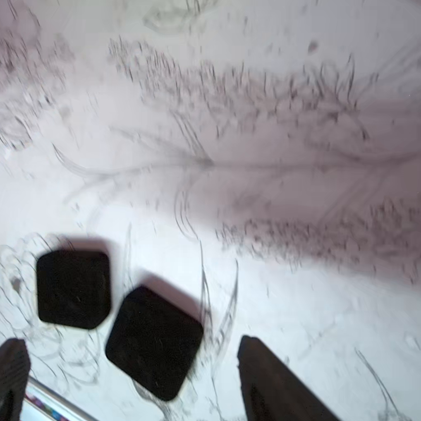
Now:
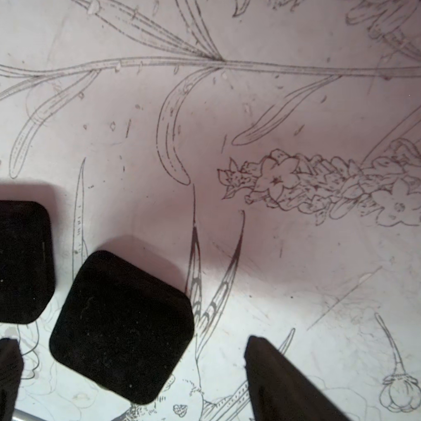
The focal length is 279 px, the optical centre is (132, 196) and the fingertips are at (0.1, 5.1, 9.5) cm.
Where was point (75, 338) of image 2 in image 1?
[120, 341]
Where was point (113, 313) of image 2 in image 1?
[144, 325]
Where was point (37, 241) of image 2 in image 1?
[100, 275]
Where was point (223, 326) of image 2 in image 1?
[231, 351]
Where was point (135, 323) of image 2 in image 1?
[159, 335]
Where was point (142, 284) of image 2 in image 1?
[164, 307]
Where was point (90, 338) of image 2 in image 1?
[130, 343]
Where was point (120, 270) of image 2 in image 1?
[151, 297]
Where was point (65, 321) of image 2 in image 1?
[114, 330]
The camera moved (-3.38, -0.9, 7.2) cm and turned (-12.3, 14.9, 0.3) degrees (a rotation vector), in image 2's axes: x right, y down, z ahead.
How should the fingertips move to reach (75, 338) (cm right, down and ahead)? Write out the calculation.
Same point in image 1: (120, 341)
Lens distortion: small
With the camera's turn undone = (120, 341) rotated by (12.3, -14.9, -0.3) degrees = (49, 276)
Disparity in y = 276 - 338 = -62 px
Pixels from centre = 276 - 196 = 80 px
Depth = (focal length * move down - pixels from centre * move ahead) / disparity = (279 * (-0.9) - 80 * 7.2) / (-62) = (-251.1 - 576) / (-62) = -827.1 / (-62) = 13.3 cm
Right of the camera ~ -2.8 cm
Down from the camera ~ 6.3 cm
Offset = (right, down, depth) - fingertips = (-2.8, 6.3, 13.3) - (0.1, 5.1, 9.5) = (-2.9, 1.2, 3.8) cm
Is that point where the fingertips would close? no
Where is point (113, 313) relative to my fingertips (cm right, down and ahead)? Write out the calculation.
Same point in image 1: (144, 325)
Lens distortion: small, but non-square pixels can throw off triangulation
Depth ~ 12.6 cm
Right of the camera ~ -0.9 cm
Down from the camera ~ 4.9 cm
Offset = (right, down, depth) - fingertips = (-0.9, 4.9, 12.6) - (0.1, 5.1, 9.5) = (-1.0, -0.2, 3.1) cm
Is that point where the fingertips would close? no
